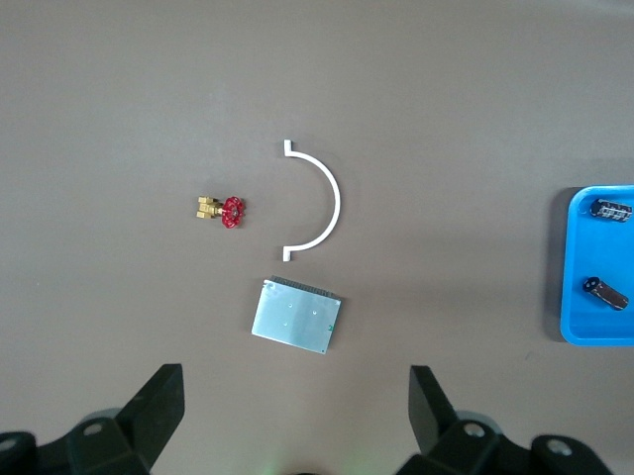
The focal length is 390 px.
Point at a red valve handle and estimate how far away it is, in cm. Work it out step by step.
Position in the image: (234, 207)
Edge pixels: (233, 197), (233, 227)
Size in the image = 227 - 197 = 30 px
Physical size ≈ 4.8 cm
Distance = focal length × physical size / size in the image = 390 × 4.8 / 30 = 62.4 cm
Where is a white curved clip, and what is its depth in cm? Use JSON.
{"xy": [289, 152], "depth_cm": 61.3}
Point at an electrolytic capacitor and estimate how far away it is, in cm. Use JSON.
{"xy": [595, 286], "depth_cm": 62.1}
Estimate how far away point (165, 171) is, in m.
0.649
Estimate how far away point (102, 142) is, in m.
0.646
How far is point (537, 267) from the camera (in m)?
0.645
